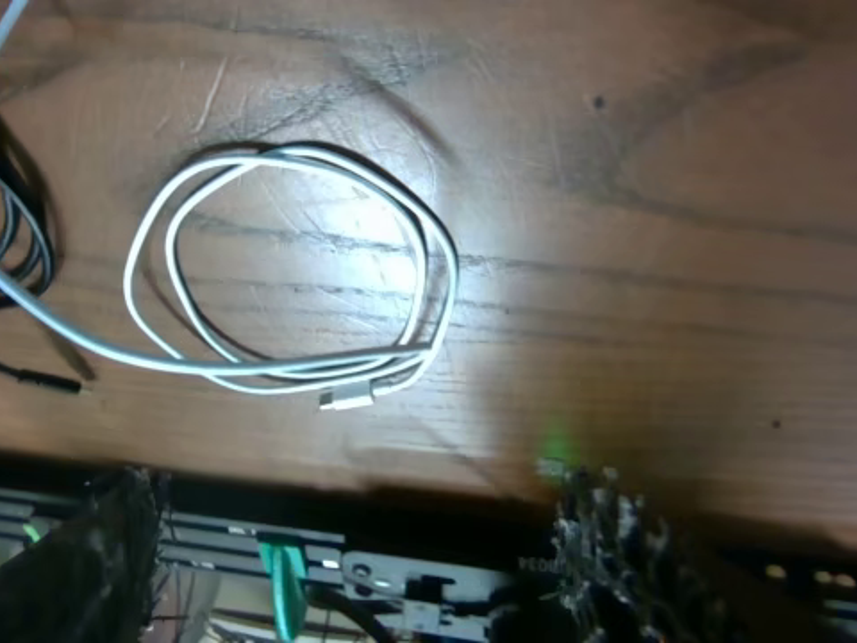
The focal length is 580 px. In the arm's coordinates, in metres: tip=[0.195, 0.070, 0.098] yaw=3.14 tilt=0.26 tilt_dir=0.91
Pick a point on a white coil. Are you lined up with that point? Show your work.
White coil: pixel (290, 268)
Where the gripper would land: (405, 222)
Error right in the picture ≈ -0.040 m
Error up in the picture ≈ -0.022 m
Picture right, in the arm's axes = (cos(yaw), sin(yaw)) = (cos(3.14), sin(3.14)) = (-1.000, 0.002)
Picture up, in the arm's axes = (-sin(yaw), cos(yaw)) = (-0.002, -1.000)
Move = error right × picture right + error up × picture up = -0.040 × (-1.000, 0.002) + (-0.022) × (-0.002, -1.000) = (0.040, 0.022) m
New position = tip + move = (0.195, 0.070) + (0.040, 0.022) = (0.235, 0.092) m
Length of the move = √(0.040² + 0.022²) = 0.046 m
Lined up (within 0.02 m)? 0.046 ≥ 0.02, so no
